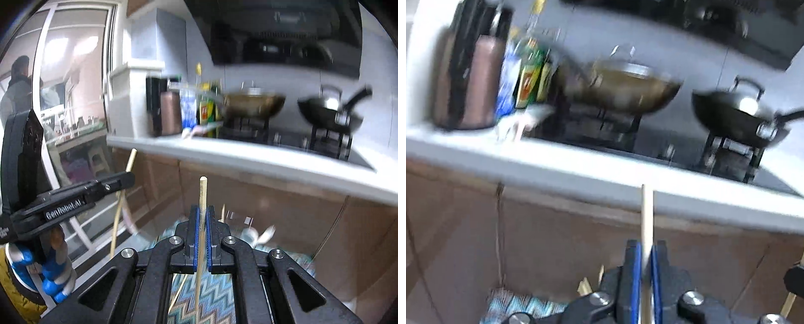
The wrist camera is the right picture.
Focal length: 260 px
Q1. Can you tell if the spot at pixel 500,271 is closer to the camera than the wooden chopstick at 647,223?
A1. no

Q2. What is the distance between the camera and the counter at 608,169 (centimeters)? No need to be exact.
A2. 46 cm

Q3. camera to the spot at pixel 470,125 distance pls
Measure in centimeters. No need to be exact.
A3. 45 cm

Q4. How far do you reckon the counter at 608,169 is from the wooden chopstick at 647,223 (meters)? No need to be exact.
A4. 0.34 m

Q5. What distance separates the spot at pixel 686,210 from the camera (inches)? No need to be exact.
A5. 17 in

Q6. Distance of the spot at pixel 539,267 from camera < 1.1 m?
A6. yes

